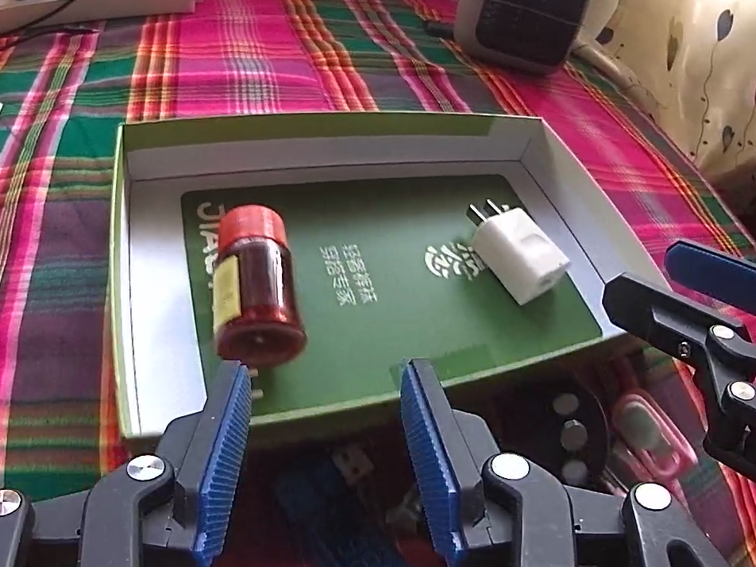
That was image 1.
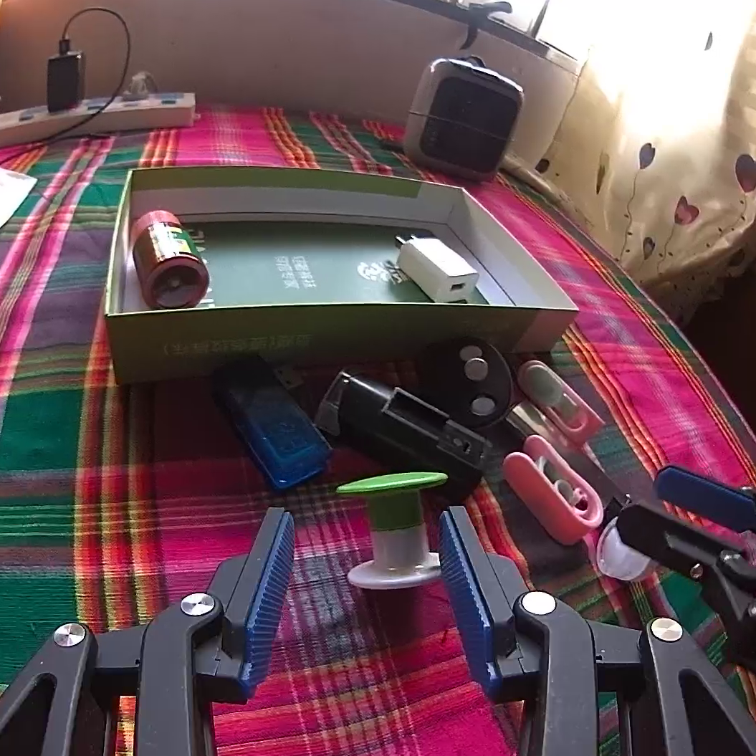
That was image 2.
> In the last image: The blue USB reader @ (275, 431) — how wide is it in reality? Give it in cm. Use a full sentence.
The physical width of the blue USB reader @ (275, 431) comes out to 2.4 cm.
